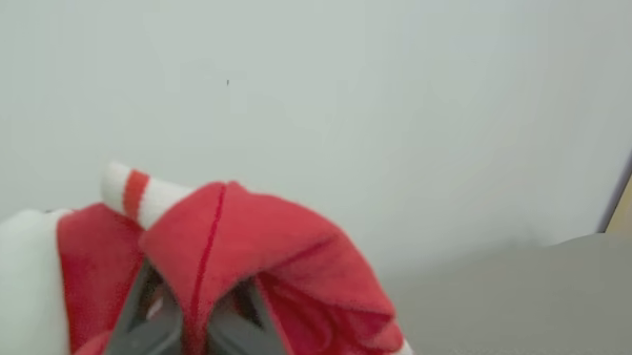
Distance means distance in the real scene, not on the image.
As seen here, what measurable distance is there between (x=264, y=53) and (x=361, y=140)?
24.1 cm

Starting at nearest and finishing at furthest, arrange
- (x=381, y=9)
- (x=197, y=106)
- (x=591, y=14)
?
(x=197, y=106) → (x=381, y=9) → (x=591, y=14)

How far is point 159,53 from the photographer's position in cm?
54.2

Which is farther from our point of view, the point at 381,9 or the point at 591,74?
the point at 591,74

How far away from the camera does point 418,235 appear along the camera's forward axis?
40.54 inches

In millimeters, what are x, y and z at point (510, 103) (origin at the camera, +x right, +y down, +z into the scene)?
(348, -135, 1076)

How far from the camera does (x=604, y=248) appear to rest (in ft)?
3.69

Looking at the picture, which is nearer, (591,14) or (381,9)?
(381,9)

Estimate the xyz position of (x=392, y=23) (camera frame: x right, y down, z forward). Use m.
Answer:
(0.102, -0.217, 0.786)

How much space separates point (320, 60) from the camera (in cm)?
71.2

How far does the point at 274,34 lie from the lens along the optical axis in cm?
64.5

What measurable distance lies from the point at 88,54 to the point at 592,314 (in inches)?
29.78

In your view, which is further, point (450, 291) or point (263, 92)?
point (450, 291)

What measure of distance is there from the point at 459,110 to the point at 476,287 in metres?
0.31

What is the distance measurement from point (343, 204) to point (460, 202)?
335 millimetres

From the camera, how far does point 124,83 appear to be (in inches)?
20.56

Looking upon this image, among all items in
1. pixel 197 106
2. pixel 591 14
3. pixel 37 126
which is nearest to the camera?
pixel 37 126

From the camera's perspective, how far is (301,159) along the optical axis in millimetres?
750

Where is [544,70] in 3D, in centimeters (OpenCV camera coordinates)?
(42.1, -20.1, 112.1)

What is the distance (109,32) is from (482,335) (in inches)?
22.36

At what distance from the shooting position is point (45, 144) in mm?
478

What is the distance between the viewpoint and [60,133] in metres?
0.48

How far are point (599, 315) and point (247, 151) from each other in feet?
1.80
